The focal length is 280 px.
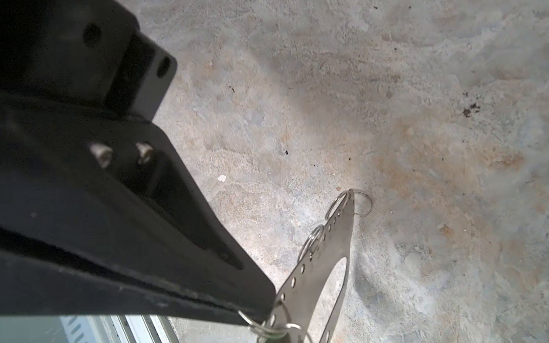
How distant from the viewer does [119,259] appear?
0.226 feet

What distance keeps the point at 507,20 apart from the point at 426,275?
18.5cm

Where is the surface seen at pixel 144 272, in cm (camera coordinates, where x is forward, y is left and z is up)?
(7.1, 3.2, -2.4)

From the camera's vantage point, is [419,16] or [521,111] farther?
[419,16]

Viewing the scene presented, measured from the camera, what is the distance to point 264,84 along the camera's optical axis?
11.41 inches

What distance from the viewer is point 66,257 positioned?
6.9 cm

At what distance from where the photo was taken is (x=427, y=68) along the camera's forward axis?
0.752 feet

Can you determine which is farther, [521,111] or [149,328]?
[149,328]

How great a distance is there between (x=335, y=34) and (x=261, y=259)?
20.0cm

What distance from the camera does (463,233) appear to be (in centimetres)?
19.3

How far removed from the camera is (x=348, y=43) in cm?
26.2

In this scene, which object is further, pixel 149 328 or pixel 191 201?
pixel 149 328

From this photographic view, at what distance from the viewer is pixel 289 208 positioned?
25.3cm

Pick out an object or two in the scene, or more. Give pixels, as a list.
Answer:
- keyring (337, 236)

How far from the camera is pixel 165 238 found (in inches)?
2.86

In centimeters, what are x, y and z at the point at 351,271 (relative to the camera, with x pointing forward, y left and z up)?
(21.9, -6.3, -7.8)

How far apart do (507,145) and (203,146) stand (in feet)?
0.86

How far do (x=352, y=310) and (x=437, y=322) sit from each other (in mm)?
64
